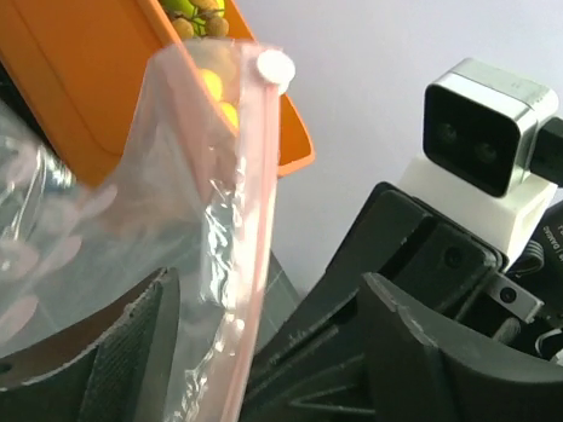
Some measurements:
[INFO] the orange tub seen at (49,29) lateral displacement relative to the gripper: Left: 175 mm
[INFO] lateral gap from the jaws to the bag seen at (0,248): Left: 186 mm
[INFO] fingers to the bag seen at (0,248) forward along the gripper's pointing direction: 114 mm
[INFO] jaw tips to the orange tub seen at (49,29) forward along the gripper's pointing direction: 274 mm
